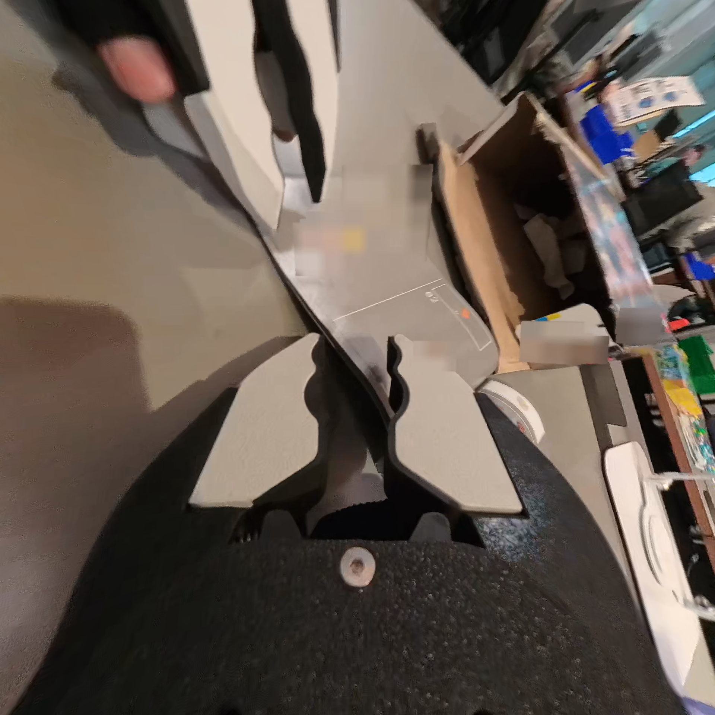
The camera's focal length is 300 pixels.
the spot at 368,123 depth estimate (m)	0.255
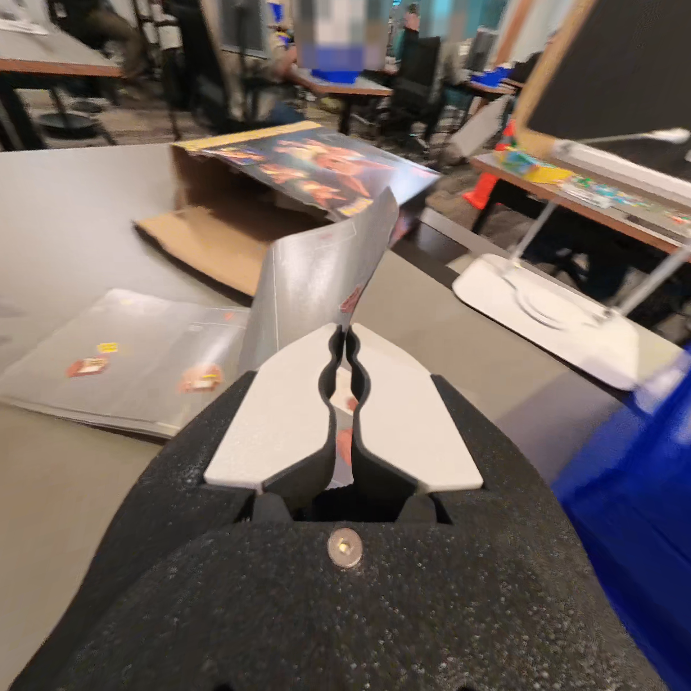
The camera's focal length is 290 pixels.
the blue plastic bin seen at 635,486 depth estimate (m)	0.117
